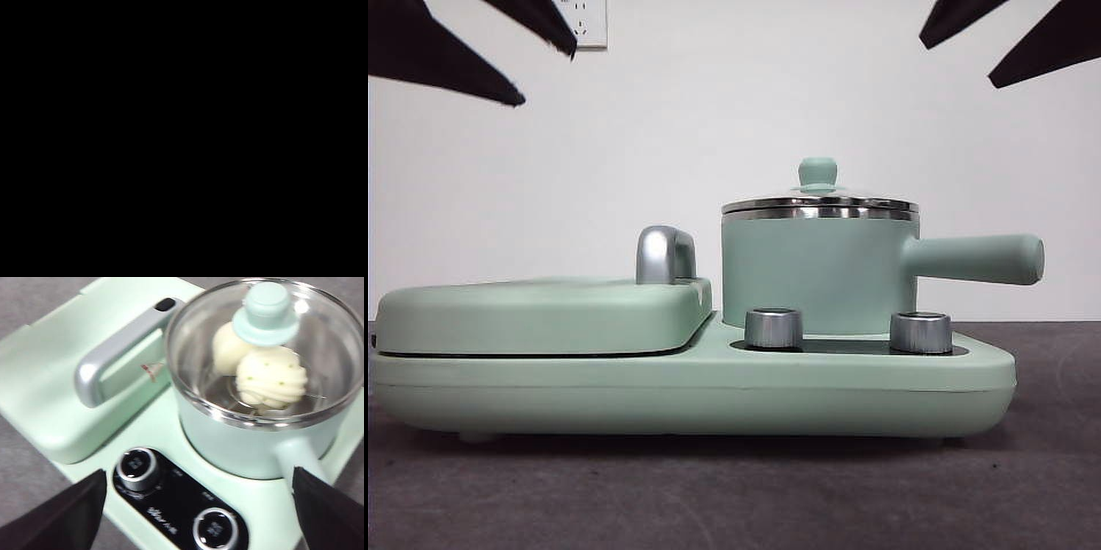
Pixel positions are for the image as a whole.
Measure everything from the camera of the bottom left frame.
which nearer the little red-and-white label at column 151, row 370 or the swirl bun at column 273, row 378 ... the swirl bun
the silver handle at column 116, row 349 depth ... 30 centimetres
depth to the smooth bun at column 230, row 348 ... 29 centimetres
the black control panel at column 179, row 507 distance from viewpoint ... 28 centimetres
